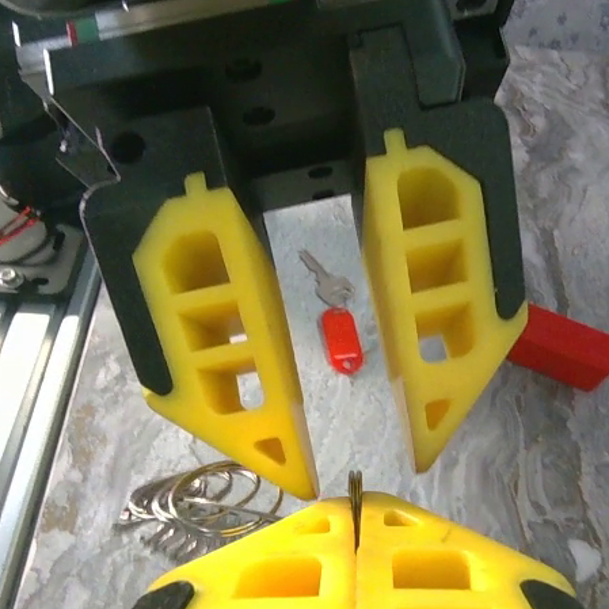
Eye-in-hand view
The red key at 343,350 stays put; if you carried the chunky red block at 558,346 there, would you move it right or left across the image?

left

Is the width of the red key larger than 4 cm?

No

